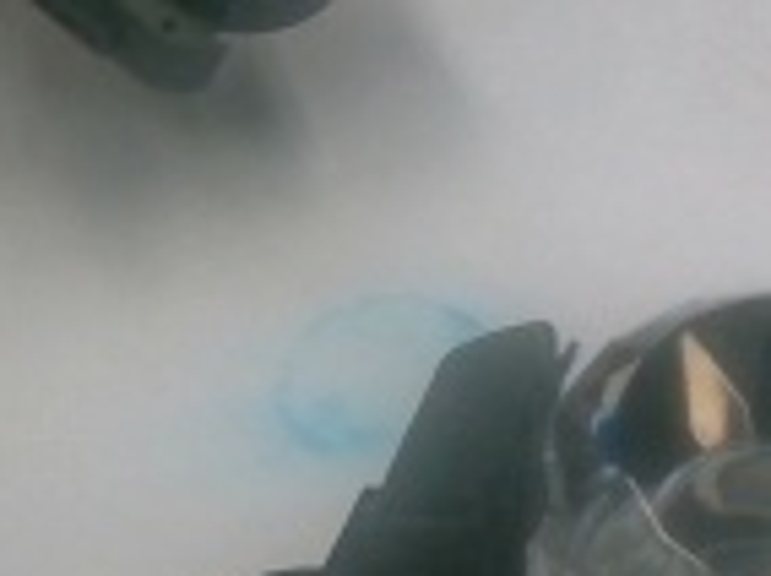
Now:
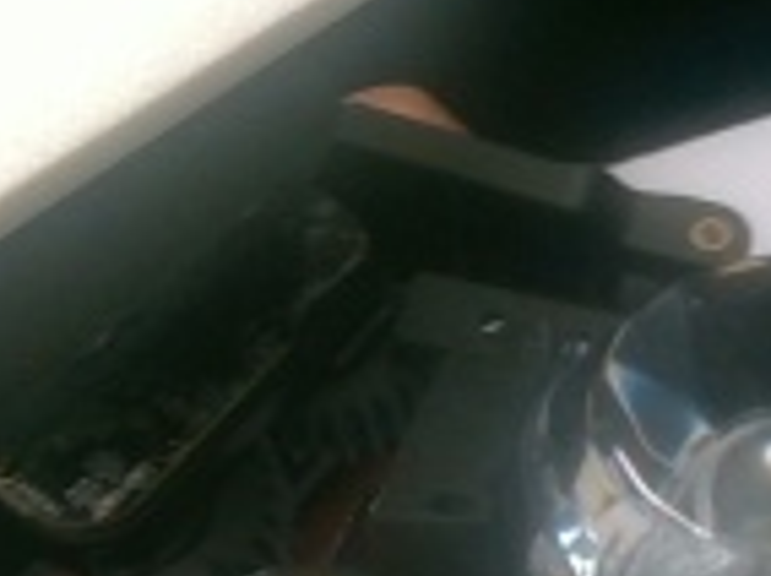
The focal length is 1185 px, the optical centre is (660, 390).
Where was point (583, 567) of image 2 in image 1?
moved
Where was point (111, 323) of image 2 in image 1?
out of view
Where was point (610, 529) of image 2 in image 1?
moved
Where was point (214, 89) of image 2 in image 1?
out of view
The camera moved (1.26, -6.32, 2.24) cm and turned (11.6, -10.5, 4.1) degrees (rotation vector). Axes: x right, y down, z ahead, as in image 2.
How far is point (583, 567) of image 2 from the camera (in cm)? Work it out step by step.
Match in image 1: it moved, so can't triangulate
Estimated depth ~ 7.5 cm
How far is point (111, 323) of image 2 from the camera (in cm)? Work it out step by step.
Match in image 1: out of view, so can't triangulate
Estimated depth ~ 12.0 cm
